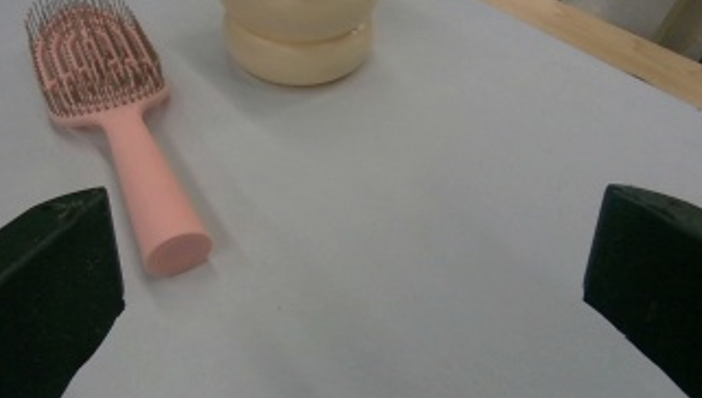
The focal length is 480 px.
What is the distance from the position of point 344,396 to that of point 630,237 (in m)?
0.138

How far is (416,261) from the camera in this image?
0.235m

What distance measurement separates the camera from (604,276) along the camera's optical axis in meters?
0.088

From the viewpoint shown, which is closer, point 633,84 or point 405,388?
point 405,388

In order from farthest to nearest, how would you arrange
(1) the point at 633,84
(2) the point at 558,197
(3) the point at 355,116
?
(1) the point at 633,84 → (3) the point at 355,116 → (2) the point at 558,197

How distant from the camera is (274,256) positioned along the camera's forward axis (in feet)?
0.748

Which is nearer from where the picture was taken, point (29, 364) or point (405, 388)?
point (29, 364)

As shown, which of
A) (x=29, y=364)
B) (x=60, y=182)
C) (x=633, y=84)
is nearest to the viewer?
(x=29, y=364)

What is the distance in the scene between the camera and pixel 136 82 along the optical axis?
279 mm

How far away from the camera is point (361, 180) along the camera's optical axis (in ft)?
0.873

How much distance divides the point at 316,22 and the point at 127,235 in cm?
15.7

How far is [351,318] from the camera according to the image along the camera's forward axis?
212 mm

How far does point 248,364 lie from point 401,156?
14.7 centimetres

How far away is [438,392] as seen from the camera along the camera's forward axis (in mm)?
194

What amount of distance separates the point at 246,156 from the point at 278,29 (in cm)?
7.8

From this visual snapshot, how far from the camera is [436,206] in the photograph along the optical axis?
0.850 ft

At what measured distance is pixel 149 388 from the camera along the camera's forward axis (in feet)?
0.598

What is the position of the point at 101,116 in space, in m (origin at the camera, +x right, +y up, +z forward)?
(-0.136, 0.045, 0.251)

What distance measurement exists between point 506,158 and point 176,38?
242 millimetres

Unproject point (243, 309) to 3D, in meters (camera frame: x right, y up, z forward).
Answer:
(-0.048, -0.049, 0.209)

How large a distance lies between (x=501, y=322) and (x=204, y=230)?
5.49 inches

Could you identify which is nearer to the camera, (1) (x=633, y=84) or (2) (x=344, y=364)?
(2) (x=344, y=364)

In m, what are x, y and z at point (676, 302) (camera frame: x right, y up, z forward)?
(0.050, -0.016, 0.075)
